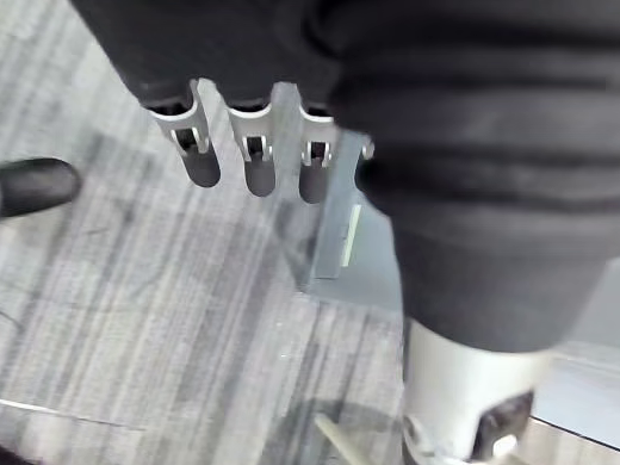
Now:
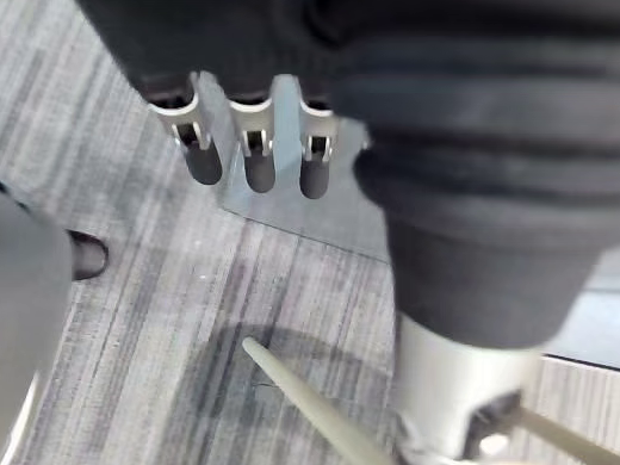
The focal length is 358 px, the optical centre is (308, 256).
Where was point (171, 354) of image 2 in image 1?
[253, 430]
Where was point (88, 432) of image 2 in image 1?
out of view
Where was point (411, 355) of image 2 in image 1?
on the gripper
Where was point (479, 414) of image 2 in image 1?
on the gripper
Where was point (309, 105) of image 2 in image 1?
on the gripper
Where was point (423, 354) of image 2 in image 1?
on the gripper
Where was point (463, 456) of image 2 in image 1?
on the gripper
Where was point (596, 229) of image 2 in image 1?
on the gripper
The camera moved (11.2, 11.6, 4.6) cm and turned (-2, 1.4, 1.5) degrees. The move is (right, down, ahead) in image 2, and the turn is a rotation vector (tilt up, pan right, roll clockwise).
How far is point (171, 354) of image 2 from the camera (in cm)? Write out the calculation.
In image 1: (253, 430)
Lens distortion: small
Without the rotation = (253, 430) rotated by (2, -1.4, -1.5) degrees = (249, 417)
Parallax in x = 249 - 171 = 78 px
Pixels from centre = 249 - 308 = -59 px
Depth = (focal length * move right - pixels from centre * move ahead) / parallax = (358 * 11.2 - (-59) * 4.6) / 78 = (4009.6 - (-271.4)) / 78 = 4281 / 78 = 54.9 cm
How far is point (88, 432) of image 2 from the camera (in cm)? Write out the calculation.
In image 1: out of view, so can't triangulate
Depth: about 50.8 cm
